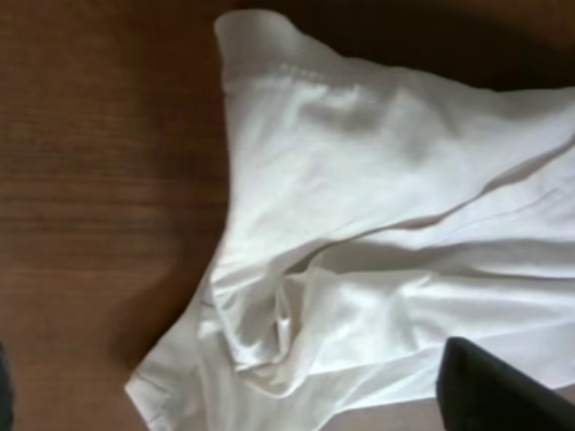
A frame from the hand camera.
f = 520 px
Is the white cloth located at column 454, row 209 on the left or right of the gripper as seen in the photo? right
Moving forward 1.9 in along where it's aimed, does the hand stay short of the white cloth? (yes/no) yes
